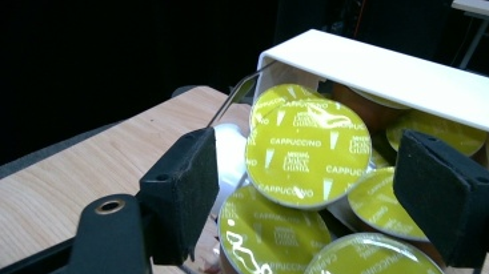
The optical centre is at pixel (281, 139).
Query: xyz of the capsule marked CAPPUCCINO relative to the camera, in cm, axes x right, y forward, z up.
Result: 1.1, 12.2, -0.2
